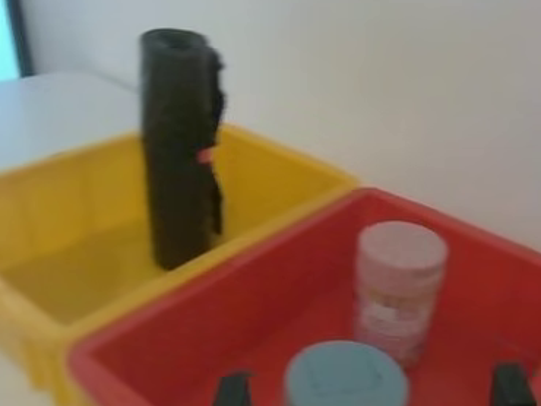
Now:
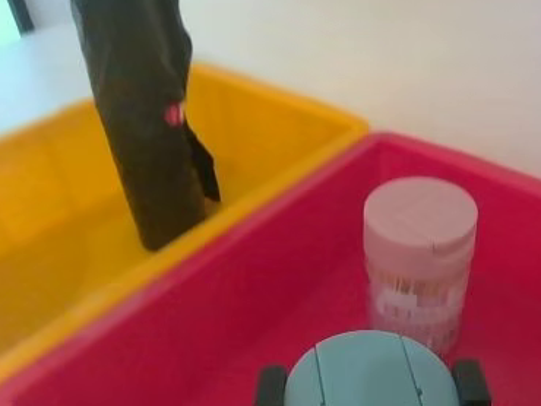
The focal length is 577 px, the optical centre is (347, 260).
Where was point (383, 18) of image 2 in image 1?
[370, 100]
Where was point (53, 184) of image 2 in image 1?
[80, 206]
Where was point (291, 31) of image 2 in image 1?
[289, 102]
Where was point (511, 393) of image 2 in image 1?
[462, 396]
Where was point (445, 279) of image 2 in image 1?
[419, 298]
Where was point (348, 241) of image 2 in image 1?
[334, 273]
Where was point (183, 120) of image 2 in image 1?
[210, 162]
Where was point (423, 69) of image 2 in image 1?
[398, 143]
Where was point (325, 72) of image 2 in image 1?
[314, 138]
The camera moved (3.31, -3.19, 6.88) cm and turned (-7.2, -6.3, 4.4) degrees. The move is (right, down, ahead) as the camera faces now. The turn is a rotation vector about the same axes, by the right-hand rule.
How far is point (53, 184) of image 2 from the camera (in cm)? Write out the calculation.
In image 1: (80, 206)
Lens distortion: small
Without the rotation = (80, 206) rotated by (7.2, 6.3, -4.4) degrees = (144, 154)
Parallax in x = 144 - 53 = 91 px
Pixels from centre = 144 - 347 = -203 px
Depth = (focal length · move right - pixels from centre · move ahead) / parallax = (577 · 3.31 - (-203) · 6.88) / 91 = (1909.87 - (-1396.64)) / 91 = 3306.51 / 91 = 36.3 cm
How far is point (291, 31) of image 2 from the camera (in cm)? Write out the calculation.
In image 1: (289, 102)
Lens distortion: small
Without the rotation = (289, 102) rotated by (7.2, 6.3, -4.4) degrees = (336, 25)
Parallax in x = 336 - 291 = 45 px
Pixels from centre = 336 - 347 = -11 px
Depth = (focal length · move right - pixels from centre · move ahead) / parallax = (577 · 3.31 - (-11) · 6.88) / 45 = (1909.87 - (-75.68)) / 45 = 1985.55 / 45 = 44.1 cm
